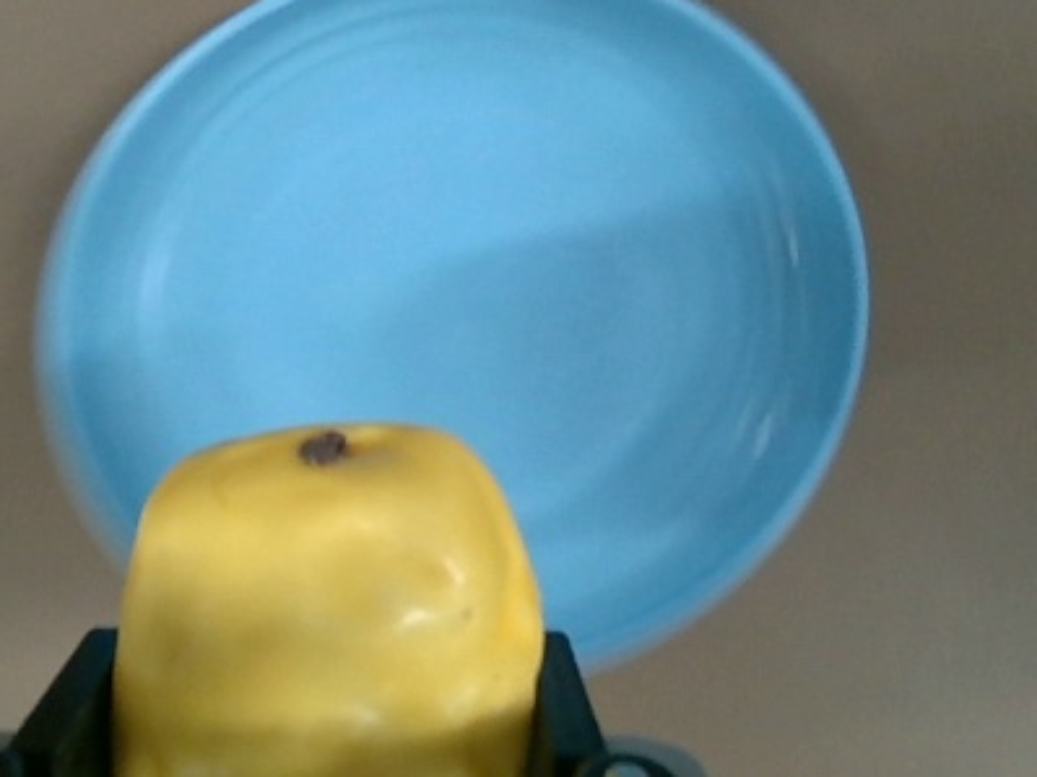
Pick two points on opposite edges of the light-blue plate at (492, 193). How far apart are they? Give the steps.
Real span ≈ 19.1 cm
Opposite edges: (73, 189), (856, 375)
Span in pixels = √((856 − 73)² + (375 − 189)²) = 805 px
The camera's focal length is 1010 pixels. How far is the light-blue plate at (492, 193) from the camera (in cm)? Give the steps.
Distance from the camera = focal length × real span ÷ span in pixels = 1010 × 19.1 ÷ 805 = 24.0 cm
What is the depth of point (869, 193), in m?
0.25
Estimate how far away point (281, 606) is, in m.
0.13
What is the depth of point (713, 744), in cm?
31.8
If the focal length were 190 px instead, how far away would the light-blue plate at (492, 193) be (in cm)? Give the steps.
Distance from the camera = focal length × real span ÷ span in pixels = 190 × 19.1 ÷ 805 = 4.5 cm
